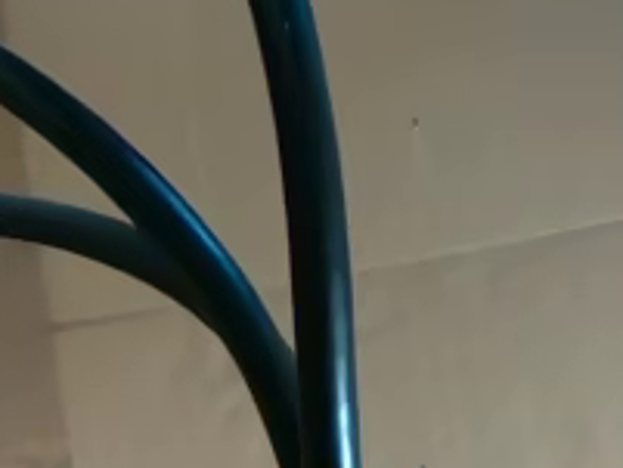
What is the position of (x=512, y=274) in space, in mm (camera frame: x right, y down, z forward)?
(176, 34, 881)

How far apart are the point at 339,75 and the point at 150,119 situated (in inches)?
7.08

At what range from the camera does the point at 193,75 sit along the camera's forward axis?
3.035ft

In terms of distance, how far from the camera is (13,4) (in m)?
0.949

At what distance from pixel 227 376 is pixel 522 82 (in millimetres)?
372

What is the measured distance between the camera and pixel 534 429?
879 mm

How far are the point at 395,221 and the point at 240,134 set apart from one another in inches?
6.37

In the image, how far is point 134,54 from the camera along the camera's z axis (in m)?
0.933

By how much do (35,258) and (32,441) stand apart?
6.75 inches

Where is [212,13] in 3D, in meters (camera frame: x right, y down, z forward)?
(-0.092, -0.204, 0.923)

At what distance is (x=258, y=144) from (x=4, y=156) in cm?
22.8

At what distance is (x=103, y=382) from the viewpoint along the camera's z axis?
3.068 ft

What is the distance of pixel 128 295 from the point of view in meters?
0.932

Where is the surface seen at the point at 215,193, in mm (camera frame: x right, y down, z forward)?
(-87, -38, 922)

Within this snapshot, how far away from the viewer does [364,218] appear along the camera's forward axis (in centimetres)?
90.1

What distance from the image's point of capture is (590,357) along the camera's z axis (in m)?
0.872

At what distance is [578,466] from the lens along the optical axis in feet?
2.866

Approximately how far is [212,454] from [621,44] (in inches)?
20.20
